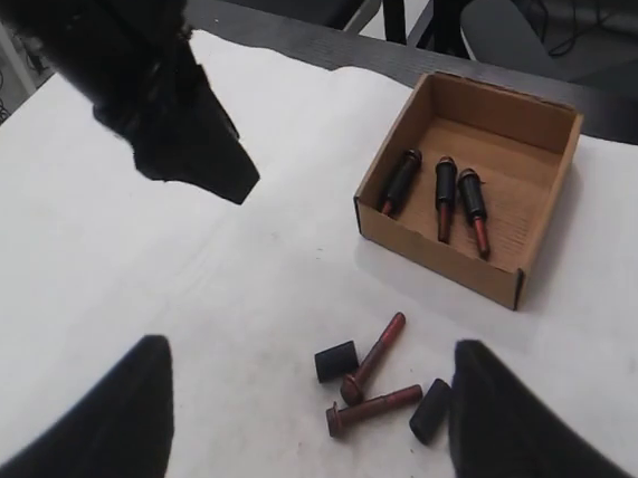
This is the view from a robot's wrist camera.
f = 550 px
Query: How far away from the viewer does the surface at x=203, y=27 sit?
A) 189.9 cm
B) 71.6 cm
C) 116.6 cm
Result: B
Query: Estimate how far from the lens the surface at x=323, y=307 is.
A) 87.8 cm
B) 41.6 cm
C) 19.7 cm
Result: B
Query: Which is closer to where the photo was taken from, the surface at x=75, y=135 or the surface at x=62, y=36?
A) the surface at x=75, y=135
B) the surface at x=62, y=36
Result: B
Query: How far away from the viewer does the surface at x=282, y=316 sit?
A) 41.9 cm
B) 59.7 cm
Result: A
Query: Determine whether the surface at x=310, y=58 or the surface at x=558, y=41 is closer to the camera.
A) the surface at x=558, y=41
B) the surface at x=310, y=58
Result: B
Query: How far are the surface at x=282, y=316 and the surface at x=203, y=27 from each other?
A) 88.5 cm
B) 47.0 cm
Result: B
